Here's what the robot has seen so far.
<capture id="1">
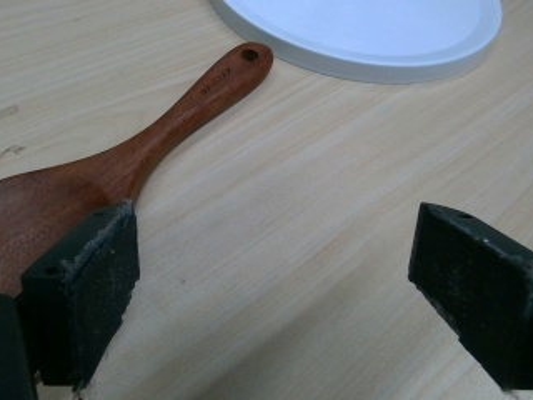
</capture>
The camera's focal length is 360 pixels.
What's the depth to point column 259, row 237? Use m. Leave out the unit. 0.153
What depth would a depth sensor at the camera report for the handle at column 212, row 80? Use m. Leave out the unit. 0.180
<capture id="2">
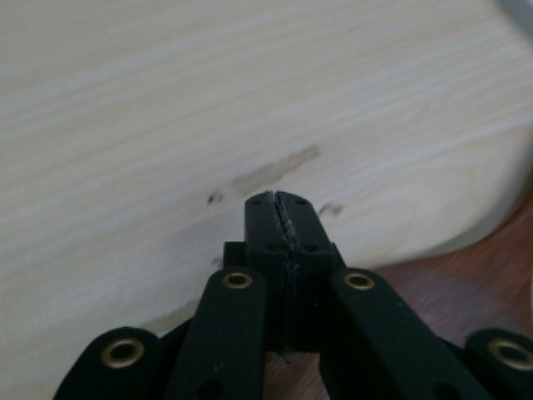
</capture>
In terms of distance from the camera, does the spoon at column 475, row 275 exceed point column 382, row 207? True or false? False
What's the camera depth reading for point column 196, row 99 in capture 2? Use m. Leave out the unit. 0.163
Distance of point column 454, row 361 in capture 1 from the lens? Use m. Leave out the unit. 0.137
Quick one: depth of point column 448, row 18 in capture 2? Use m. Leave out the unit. 0.195
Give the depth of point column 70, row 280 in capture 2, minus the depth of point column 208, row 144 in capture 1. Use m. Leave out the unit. -0.053
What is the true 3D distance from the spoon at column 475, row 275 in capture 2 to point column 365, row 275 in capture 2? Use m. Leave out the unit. 0.051
